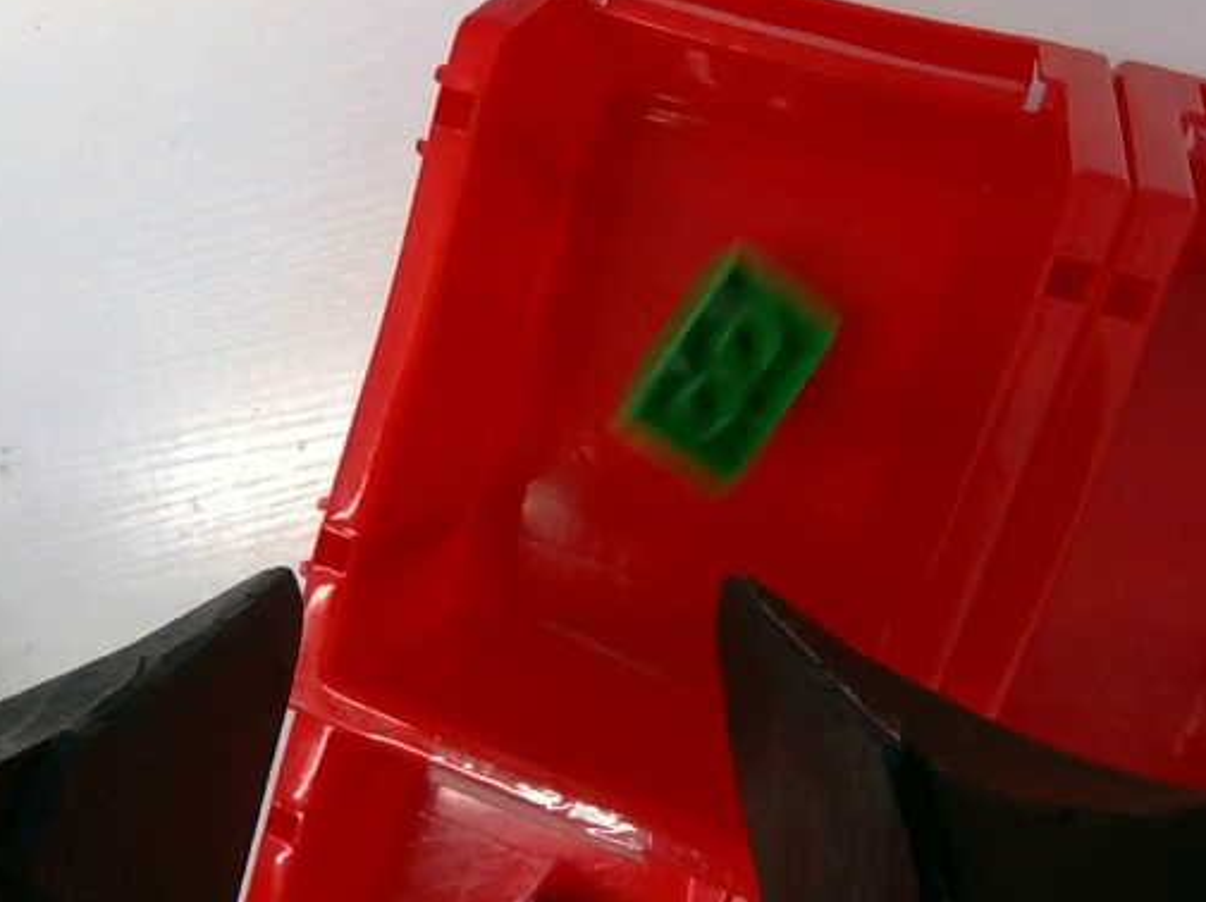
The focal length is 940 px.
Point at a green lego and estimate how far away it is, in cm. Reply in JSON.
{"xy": [729, 368], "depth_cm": 21.5}
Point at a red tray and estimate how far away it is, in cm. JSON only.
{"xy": [395, 402], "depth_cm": 18.1}
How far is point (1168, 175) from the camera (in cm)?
15.4
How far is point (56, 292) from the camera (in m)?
0.282
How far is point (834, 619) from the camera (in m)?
0.238
